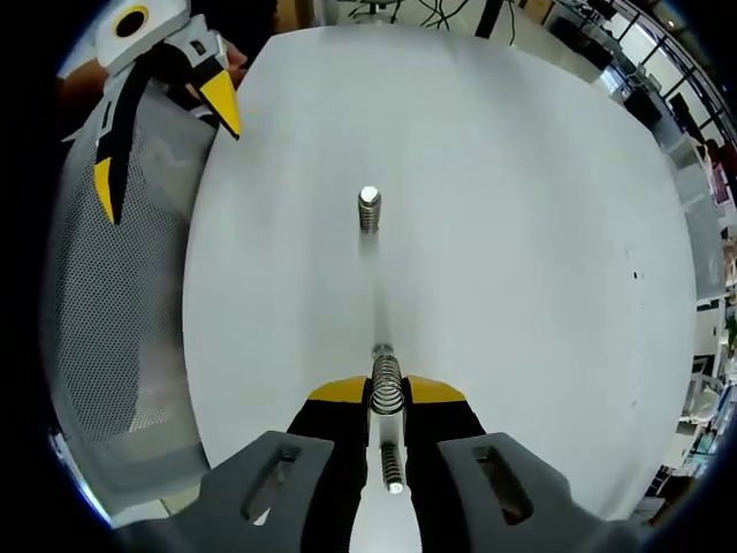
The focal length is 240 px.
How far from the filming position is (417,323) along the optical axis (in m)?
0.189

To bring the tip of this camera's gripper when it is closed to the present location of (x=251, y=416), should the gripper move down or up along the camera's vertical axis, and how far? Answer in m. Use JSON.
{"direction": "down", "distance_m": 0.068}

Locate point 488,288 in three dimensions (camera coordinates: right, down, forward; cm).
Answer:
(9.6, 1.4, 19.6)

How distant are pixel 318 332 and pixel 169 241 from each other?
7.72 inches

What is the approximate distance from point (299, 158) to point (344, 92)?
0.362ft

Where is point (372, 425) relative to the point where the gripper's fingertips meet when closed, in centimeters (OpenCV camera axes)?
(-0.9, 6.4, 4.8)

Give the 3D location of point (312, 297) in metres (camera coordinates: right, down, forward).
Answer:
(-0.052, 0.020, 0.191)

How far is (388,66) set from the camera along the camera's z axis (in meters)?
0.246

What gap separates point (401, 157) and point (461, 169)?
6.0cm

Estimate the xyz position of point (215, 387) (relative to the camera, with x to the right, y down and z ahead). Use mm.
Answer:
(-152, 108, 173)

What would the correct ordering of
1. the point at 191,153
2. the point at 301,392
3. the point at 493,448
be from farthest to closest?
the point at 191,153 > the point at 301,392 > the point at 493,448

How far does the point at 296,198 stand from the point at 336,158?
55 millimetres

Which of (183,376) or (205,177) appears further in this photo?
(205,177)

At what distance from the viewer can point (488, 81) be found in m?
0.250

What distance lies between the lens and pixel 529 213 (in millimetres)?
211

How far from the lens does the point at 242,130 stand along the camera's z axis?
221 mm

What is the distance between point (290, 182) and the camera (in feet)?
0.683

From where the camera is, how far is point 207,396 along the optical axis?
0.170 metres

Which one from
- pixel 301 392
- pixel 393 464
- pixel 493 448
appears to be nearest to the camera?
pixel 493 448

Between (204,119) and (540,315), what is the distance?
1.461ft

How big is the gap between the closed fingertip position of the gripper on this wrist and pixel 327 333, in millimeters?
76

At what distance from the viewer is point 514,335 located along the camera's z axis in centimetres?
18.9

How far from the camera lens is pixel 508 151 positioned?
225 millimetres

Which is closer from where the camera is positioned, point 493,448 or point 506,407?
point 493,448

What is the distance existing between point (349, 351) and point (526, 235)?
196 mm

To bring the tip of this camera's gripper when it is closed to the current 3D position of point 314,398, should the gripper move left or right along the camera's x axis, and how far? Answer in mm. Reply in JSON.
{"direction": "left", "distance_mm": 28}

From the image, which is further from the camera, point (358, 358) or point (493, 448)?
point (358, 358)
